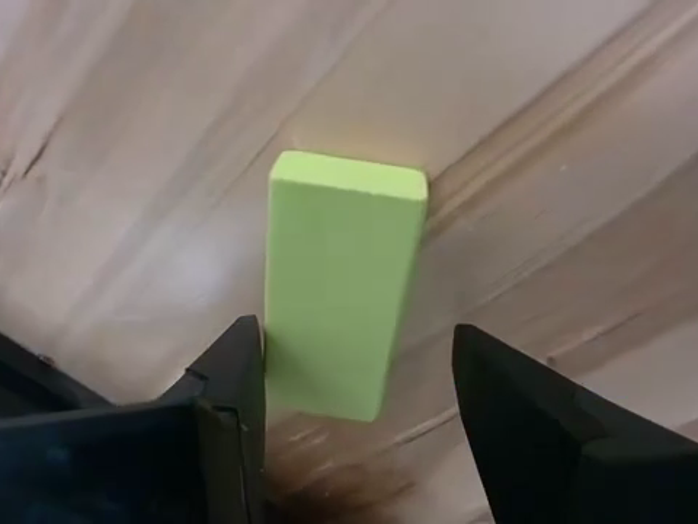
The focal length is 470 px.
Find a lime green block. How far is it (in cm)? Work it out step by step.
Pixel: (346, 211)
Endpoints: (266, 276), (405, 297)
Size in pixels = sqrt((405 - 266)^2 + (297 - 276)^2) = 141 px
True size ≈ 2.8 cm
Depth = focal length * true size / size in pixels = 470 * 2.8 / 141 = 9.3 cm
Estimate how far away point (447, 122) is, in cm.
8.4
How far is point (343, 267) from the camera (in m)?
0.092
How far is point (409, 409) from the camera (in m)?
0.128
